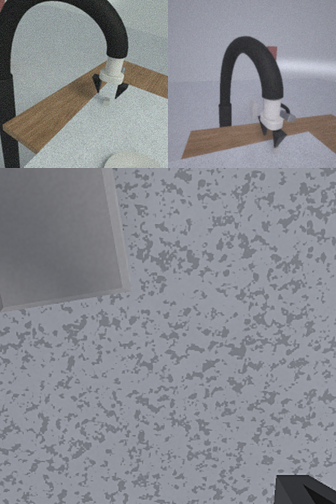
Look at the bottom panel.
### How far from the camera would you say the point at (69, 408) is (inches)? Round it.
6

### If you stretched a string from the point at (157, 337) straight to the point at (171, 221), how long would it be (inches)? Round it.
1

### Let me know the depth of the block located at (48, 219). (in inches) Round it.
5

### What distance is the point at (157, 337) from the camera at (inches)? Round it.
6

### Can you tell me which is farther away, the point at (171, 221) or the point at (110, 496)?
point at (110, 496)

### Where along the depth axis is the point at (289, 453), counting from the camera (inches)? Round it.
7

